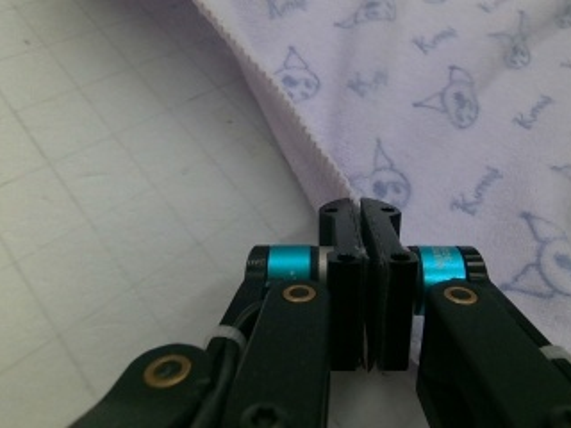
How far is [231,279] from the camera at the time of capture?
110 millimetres

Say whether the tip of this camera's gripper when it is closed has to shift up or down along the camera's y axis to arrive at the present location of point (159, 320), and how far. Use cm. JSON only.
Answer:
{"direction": "down", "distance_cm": 2.0}

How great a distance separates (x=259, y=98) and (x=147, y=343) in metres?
0.084

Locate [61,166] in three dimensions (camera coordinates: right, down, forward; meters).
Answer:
(-0.066, -0.014, 0.121)

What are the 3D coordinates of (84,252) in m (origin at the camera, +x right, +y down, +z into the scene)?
(-0.054, 0.010, 0.109)

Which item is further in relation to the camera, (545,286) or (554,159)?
(554,159)

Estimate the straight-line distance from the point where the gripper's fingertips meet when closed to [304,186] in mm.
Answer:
21

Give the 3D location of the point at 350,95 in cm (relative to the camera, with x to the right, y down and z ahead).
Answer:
(2.5, -4.5, 14.5)

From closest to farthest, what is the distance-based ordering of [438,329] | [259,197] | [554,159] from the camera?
1. [438,329]
2. [259,197]
3. [554,159]

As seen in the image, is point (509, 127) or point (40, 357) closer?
point (40, 357)

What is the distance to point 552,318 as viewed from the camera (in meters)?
0.101

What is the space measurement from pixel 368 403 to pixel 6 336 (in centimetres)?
9.0

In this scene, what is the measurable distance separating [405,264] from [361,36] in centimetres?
12.5

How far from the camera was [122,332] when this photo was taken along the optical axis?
0.328 ft

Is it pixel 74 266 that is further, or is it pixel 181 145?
pixel 181 145

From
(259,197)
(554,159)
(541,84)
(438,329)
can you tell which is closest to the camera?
(438,329)

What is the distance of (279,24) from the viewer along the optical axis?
0.156 m

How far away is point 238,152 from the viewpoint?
5.18 inches

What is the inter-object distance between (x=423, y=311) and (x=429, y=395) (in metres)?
0.016

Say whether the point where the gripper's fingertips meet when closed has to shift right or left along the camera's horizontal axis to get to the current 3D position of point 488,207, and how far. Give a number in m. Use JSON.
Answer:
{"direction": "right", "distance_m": 0.049}

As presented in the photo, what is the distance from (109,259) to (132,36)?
9.1cm

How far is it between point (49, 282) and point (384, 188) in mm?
97

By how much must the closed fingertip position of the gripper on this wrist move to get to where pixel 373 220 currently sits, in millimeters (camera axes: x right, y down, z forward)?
(1, -6, -23)

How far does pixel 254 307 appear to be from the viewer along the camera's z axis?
7.5 centimetres

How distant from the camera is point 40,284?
0.340 feet

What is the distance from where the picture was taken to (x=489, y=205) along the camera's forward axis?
125mm

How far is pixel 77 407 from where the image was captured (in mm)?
91
